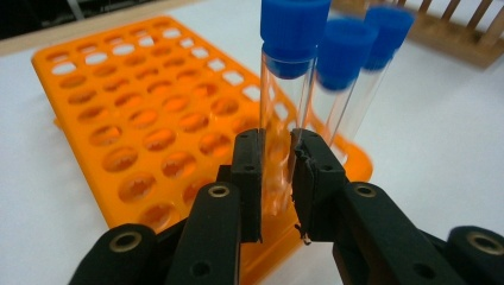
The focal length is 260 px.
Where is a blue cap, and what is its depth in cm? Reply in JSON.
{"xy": [345, 45], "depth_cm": 7.1}
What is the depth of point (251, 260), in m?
0.099
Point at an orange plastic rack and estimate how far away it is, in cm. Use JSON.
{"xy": [152, 97], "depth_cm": 17.1}
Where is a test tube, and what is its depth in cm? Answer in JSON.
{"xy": [293, 19], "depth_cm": 5.5}
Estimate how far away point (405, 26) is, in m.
0.084
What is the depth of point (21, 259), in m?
0.148
